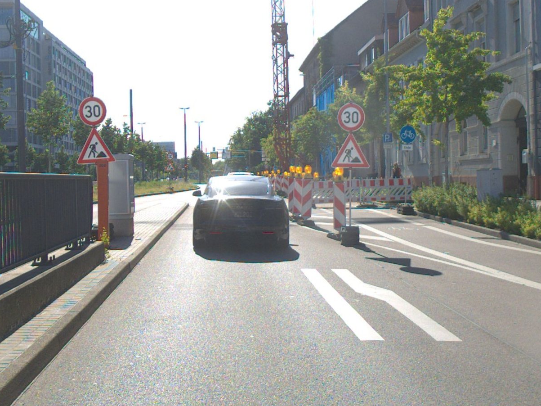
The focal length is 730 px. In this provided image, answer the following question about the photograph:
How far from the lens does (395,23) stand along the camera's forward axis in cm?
5113

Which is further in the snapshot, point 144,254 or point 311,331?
point 144,254

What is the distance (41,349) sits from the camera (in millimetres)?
5736

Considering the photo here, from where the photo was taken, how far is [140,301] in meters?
8.75

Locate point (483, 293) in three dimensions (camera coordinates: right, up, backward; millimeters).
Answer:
(2835, -1141, -9851)

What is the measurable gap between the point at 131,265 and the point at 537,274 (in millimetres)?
6327

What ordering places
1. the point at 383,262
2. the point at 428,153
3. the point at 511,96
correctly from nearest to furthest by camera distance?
the point at 383,262
the point at 511,96
the point at 428,153

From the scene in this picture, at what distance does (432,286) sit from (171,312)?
3.94 metres

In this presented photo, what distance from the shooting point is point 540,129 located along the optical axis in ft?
86.2

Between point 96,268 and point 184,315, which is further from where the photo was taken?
point 96,268

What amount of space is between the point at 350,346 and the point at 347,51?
72.9 m

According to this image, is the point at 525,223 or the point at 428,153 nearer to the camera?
the point at 525,223

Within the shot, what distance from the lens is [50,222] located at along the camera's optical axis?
8.62 m

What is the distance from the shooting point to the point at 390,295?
31.0ft

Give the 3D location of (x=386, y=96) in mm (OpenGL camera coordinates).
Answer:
(5407, 4784, -34159)

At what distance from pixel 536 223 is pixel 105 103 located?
1003 centimetres

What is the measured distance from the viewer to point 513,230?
17523mm

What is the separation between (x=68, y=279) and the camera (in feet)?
28.0

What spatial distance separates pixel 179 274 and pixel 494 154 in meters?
22.7

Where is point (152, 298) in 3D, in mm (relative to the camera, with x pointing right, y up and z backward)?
(-1467, -1128, -8973)

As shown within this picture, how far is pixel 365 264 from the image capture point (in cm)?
1250

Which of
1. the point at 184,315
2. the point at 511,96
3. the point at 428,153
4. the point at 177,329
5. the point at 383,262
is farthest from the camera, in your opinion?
the point at 428,153

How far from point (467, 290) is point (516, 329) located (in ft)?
8.45
